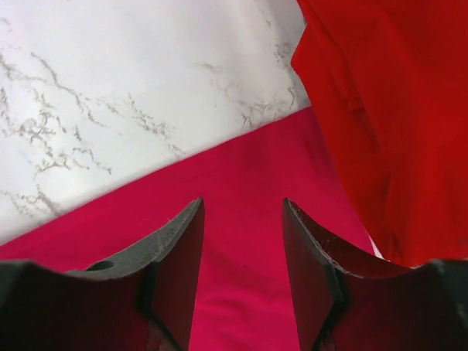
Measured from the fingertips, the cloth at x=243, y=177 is 66 millimeters away.
